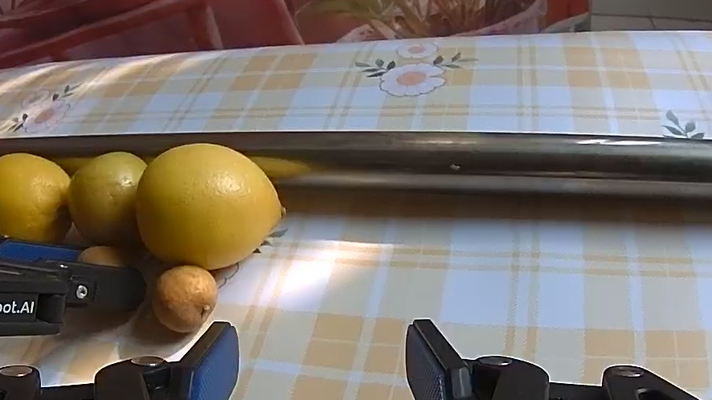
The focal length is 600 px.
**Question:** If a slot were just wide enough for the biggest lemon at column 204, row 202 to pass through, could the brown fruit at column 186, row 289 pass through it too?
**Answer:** yes

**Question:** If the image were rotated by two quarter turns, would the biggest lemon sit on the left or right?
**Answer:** right

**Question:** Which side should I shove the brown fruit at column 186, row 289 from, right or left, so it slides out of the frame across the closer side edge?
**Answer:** right

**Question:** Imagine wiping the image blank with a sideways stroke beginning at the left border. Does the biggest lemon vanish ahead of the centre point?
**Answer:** yes

